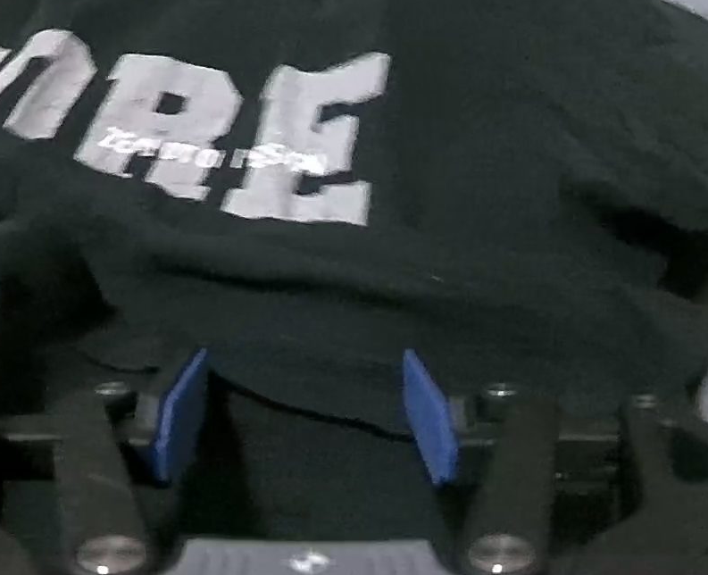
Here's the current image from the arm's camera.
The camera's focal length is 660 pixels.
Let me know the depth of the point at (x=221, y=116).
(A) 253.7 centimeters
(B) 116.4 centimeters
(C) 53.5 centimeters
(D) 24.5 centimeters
(D) 24.5 centimeters
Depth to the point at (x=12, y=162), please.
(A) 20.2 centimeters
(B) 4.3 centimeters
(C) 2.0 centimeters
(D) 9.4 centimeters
(A) 20.2 centimeters
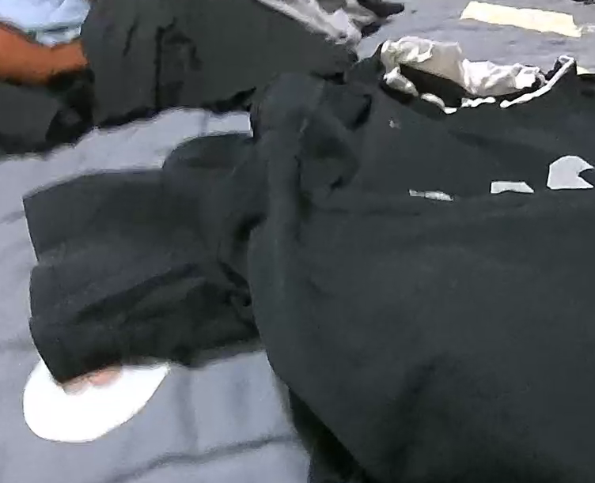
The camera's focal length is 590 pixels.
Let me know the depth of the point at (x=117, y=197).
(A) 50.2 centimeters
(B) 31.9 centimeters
(B) 31.9 centimeters
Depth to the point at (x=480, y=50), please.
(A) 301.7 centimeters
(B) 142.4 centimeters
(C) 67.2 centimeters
(C) 67.2 centimeters
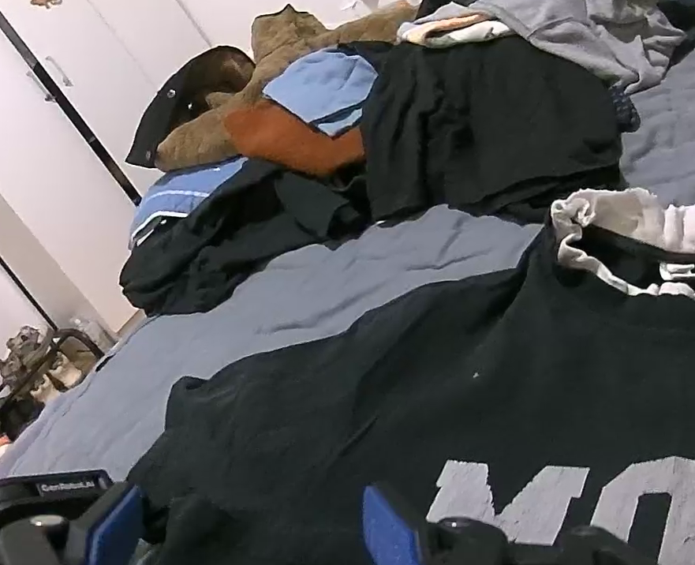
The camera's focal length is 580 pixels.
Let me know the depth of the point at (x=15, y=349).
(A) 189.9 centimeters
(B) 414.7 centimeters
(A) 189.9 centimeters
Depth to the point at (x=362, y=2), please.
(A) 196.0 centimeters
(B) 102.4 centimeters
(A) 196.0 centimeters
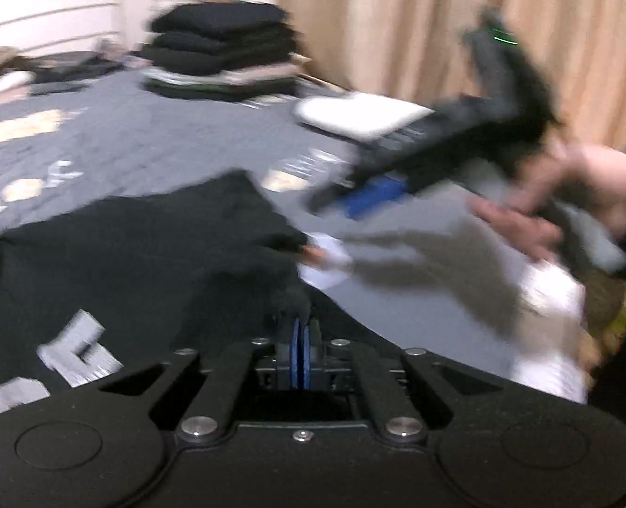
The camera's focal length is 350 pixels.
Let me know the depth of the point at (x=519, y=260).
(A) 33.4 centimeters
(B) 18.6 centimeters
(A) 33.4 centimeters
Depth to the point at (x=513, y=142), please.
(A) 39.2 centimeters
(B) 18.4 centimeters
(B) 18.4 centimeters
